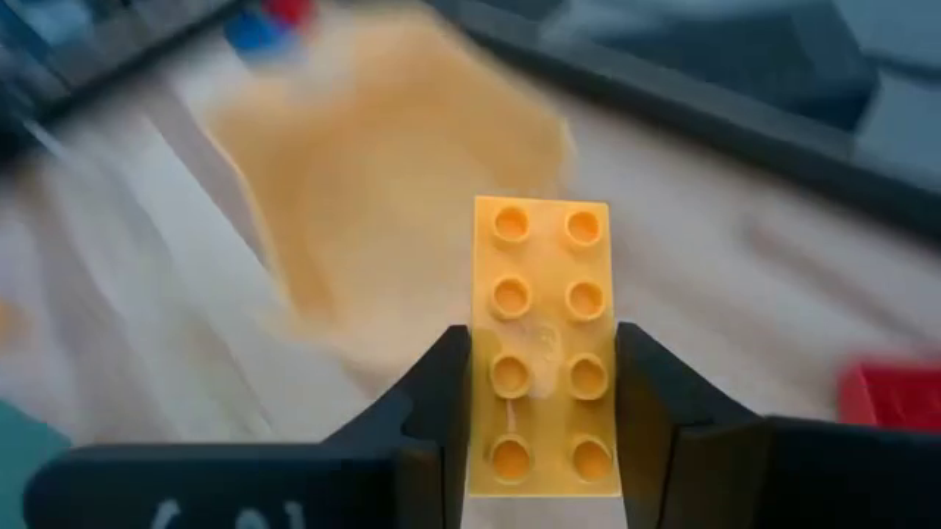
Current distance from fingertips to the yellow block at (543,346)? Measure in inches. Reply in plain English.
The straight-line distance between the gripper tips and the yellow block at (543,346) is 0.6 inches.
